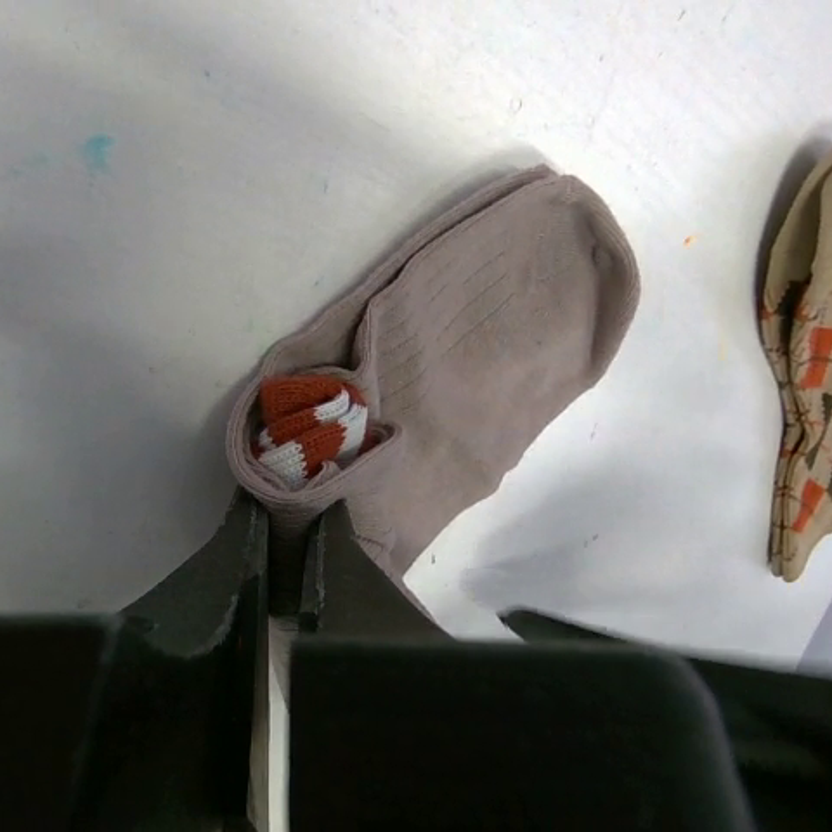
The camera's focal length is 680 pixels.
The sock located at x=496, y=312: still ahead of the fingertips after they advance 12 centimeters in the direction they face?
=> no
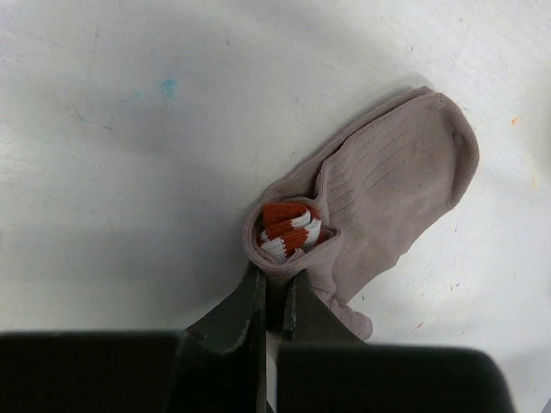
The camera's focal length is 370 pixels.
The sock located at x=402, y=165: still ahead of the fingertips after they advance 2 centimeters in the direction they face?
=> yes
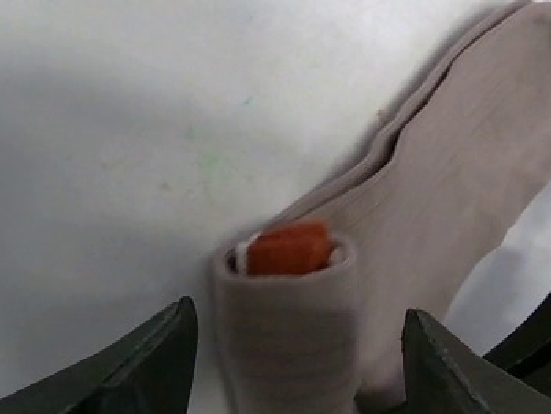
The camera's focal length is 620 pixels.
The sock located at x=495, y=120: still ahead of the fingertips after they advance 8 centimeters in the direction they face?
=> yes
